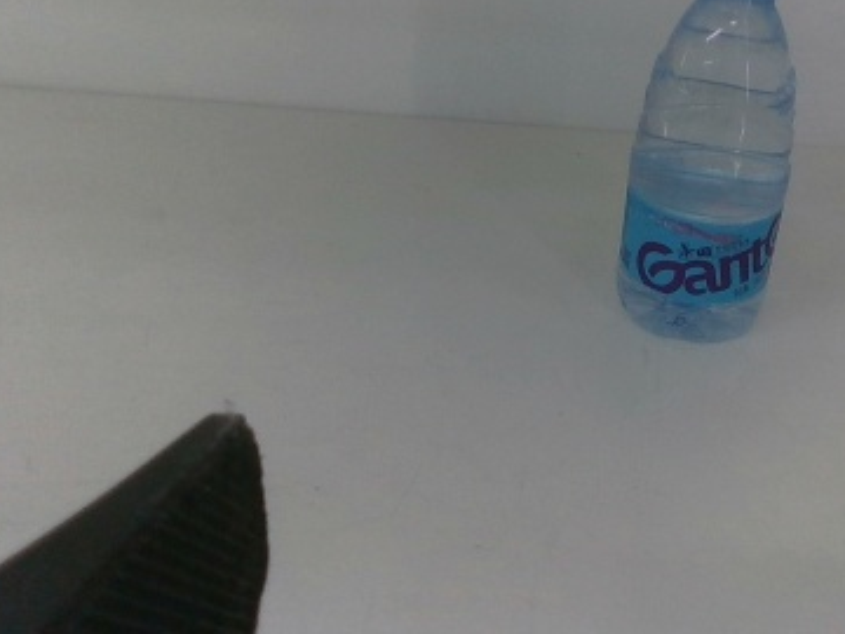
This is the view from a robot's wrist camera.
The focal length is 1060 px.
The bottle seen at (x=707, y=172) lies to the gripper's right.
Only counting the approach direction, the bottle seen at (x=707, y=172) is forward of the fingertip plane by 29.2 cm.
